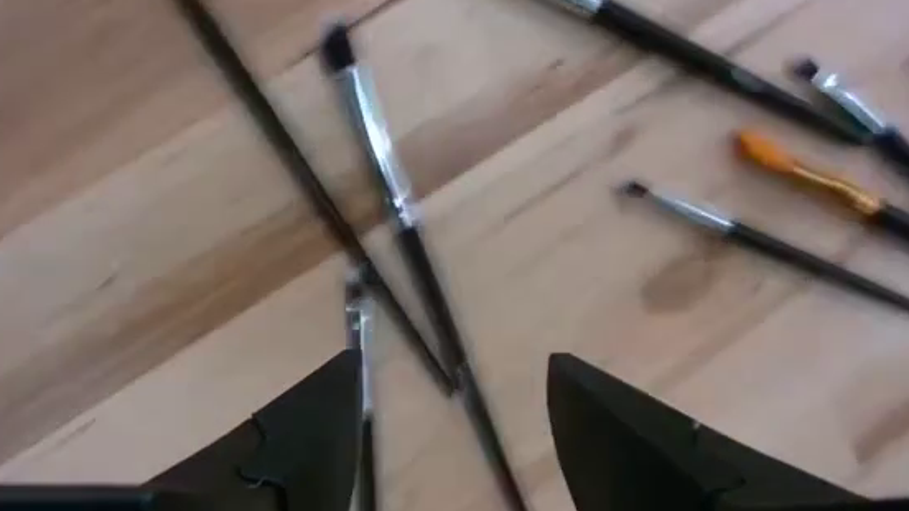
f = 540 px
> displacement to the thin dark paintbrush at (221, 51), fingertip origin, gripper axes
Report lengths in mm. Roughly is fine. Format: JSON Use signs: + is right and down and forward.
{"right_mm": -51, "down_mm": -65, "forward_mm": 35}
